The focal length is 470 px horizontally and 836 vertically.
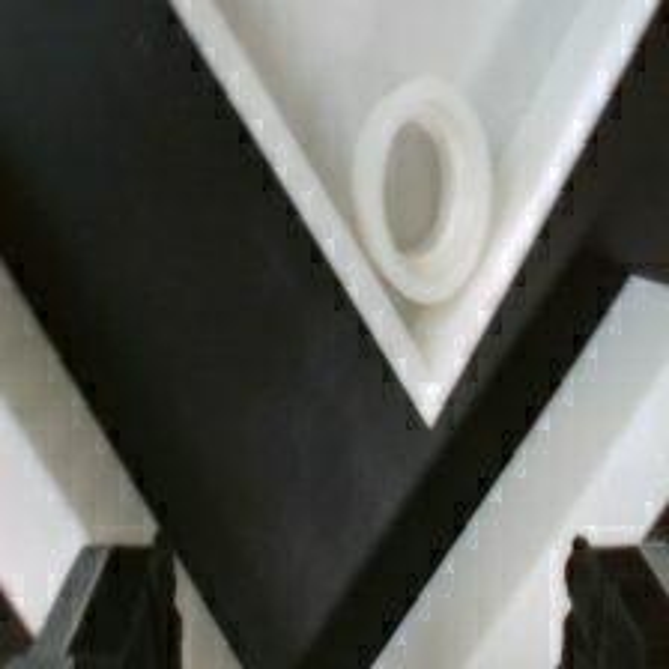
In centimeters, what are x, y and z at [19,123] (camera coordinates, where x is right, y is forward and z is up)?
(-9.1, 13.4, 3.3)

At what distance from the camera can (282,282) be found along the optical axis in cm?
14.8

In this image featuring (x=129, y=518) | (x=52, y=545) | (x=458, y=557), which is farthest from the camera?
(x=458, y=557)

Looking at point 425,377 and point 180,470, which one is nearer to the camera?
point 425,377

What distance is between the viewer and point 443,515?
163 millimetres

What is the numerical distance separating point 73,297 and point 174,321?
0.029 m

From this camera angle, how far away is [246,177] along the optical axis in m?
0.143

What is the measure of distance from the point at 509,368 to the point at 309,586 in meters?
0.080

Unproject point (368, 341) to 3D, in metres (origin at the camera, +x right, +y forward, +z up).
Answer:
(0.010, 0.154, -0.002)

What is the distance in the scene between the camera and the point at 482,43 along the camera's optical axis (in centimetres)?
14.5

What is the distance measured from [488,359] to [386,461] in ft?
0.130

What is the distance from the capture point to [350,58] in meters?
0.141

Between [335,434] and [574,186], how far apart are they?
0.092 m

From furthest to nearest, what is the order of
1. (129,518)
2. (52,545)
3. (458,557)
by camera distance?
1. (458,557)
2. (129,518)
3. (52,545)

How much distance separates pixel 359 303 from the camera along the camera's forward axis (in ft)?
0.402

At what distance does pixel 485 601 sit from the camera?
0.473 ft

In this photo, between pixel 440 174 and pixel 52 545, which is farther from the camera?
pixel 440 174

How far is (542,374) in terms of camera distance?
0.163m

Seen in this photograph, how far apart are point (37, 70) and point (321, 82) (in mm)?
80

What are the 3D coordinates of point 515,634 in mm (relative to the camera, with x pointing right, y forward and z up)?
(51, 139, -50)

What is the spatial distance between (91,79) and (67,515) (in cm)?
6.8

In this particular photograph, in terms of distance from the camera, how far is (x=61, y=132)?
135 mm

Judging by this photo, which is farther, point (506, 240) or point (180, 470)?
point (180, 470)
